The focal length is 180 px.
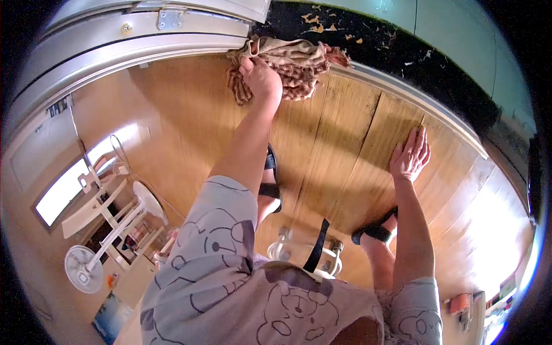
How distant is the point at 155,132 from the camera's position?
71.1 cm

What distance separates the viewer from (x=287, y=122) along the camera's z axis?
0.455 meters

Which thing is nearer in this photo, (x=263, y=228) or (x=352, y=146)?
(x=352, y=146)

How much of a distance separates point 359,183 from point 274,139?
0.280 meters

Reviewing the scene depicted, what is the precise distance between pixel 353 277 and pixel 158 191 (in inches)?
54.05

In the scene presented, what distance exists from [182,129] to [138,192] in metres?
1.024

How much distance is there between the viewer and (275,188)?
1.773ft

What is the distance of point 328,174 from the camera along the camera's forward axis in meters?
0.502

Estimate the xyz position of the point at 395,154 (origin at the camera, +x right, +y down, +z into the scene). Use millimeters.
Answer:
(318, -63, 370)

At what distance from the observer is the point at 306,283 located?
0.244 meters

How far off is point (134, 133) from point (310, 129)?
1.028 meters

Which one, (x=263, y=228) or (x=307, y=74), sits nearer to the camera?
(x=307, y=74)

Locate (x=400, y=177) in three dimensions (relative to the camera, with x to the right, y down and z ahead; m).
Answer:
(0.326, -0.007, 0.365)

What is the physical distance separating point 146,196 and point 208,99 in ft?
3.695

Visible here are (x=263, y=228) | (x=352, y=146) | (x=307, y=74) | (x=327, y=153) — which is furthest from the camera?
(x=263, y=228)

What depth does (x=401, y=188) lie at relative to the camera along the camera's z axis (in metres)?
0.354

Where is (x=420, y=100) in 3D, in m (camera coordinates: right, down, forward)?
(0.361, -0.191, 0.283)

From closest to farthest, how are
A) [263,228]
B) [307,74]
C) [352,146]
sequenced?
[307,74] → [352,146] → [263,228]

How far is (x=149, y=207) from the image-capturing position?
1.245m

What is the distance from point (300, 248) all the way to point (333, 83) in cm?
71.0

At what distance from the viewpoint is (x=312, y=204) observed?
23.33 inches

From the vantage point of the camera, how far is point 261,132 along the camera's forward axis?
1.044 feet
